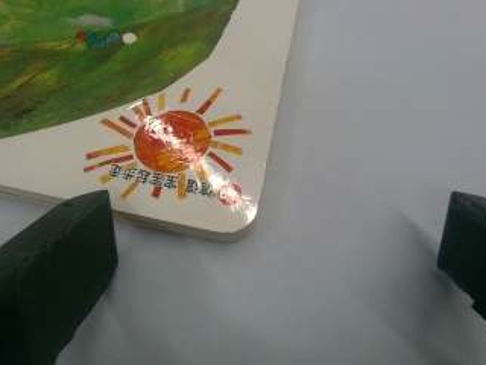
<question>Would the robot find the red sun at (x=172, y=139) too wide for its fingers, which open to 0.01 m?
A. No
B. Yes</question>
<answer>B</answer>
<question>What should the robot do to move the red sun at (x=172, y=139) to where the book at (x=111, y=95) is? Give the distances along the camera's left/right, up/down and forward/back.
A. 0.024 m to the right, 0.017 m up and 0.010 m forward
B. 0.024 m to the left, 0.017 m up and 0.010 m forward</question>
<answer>B</answer>
